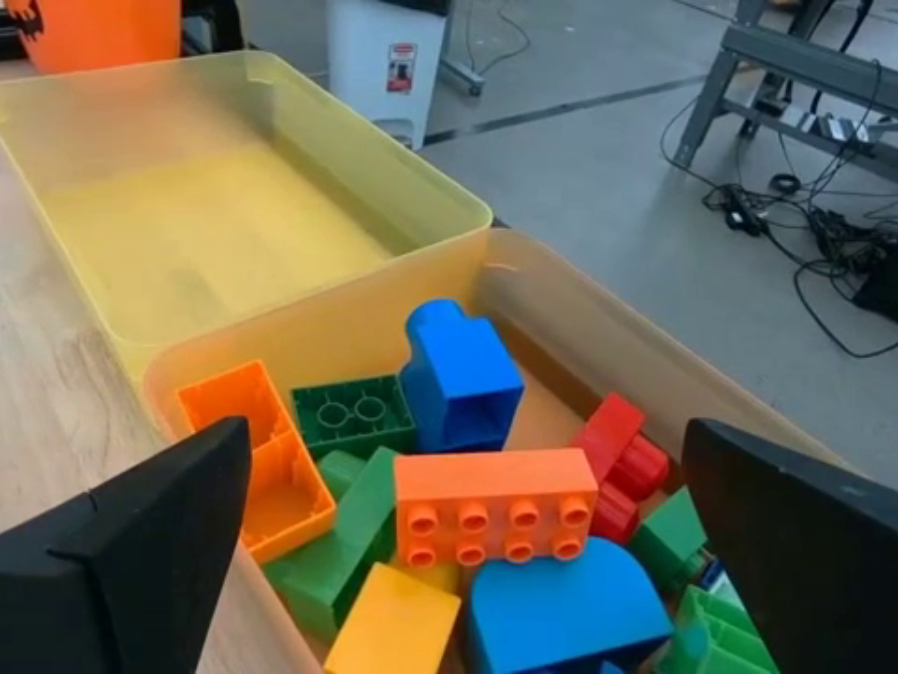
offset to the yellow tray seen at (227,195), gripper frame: Left: 13.7 centimetres / up: 0.4 centimetres / forward: 31.7 centimetres.
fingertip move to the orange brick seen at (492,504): Right: 1.4 centimetres / down: 5.9 centimetres / forward: 6.3 centimetres.
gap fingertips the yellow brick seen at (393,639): 10.9 centimetres.
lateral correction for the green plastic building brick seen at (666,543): Right.
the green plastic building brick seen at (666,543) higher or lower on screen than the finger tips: Lower.
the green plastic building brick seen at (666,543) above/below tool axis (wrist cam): Down: 9.4 centimetres.
